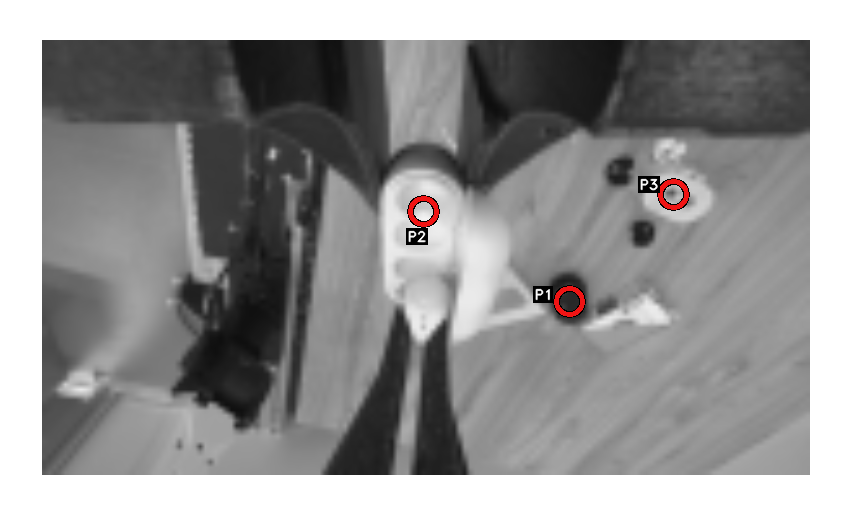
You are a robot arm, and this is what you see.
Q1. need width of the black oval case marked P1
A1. 38 millimeters

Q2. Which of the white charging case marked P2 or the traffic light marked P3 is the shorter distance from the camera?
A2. The white charging case

